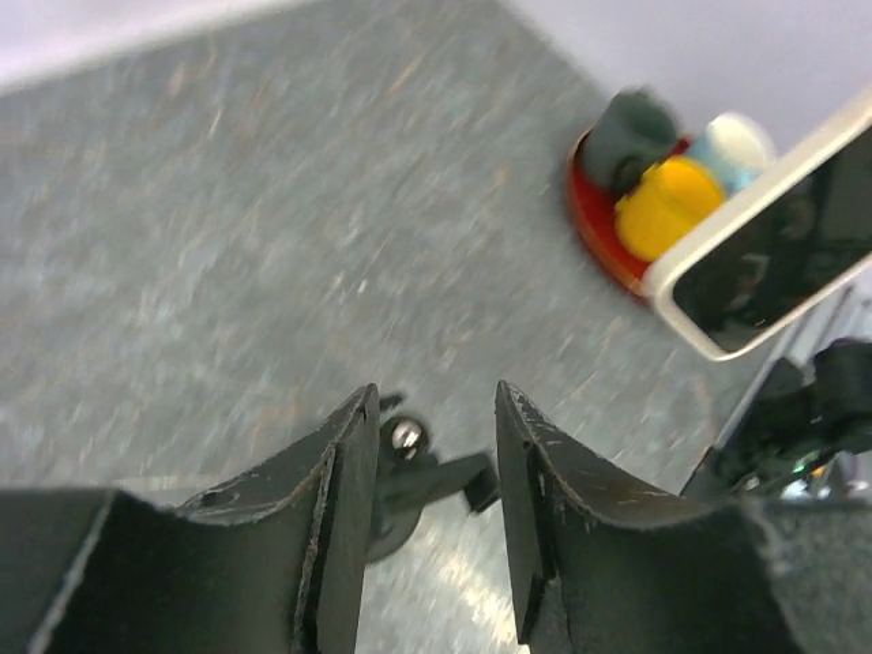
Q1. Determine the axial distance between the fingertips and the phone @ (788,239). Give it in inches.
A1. The axial distance from the jaws to the phone @ (788,239) is 2.6 inches.

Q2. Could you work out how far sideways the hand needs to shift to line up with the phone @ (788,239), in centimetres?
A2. The lateral move that lines the hand up with the phone @ (788,239) is 12.6 centimetres right.

